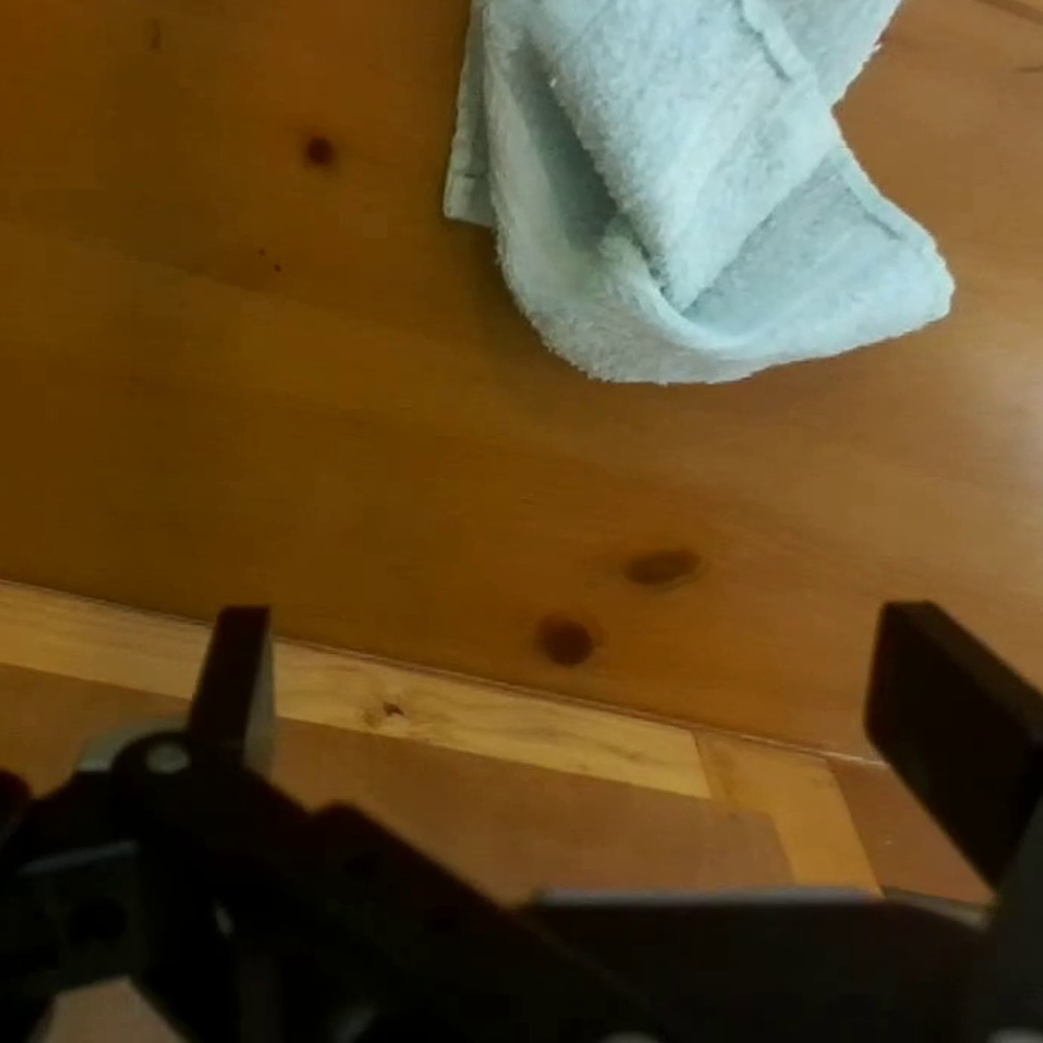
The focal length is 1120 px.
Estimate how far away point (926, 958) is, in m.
0.088
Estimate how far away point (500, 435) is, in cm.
42.8
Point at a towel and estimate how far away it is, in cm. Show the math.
Pixel: (711, 255)
Edges: (450, 163), (857, 163)
Apparent size = 857 - 450 = 407 px
Real size ≈ 12.6 cm
Depth = focal length · real size / apparent size = 1120 · 12.6 / 407 = 34.7 cm
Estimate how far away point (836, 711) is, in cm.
53.0
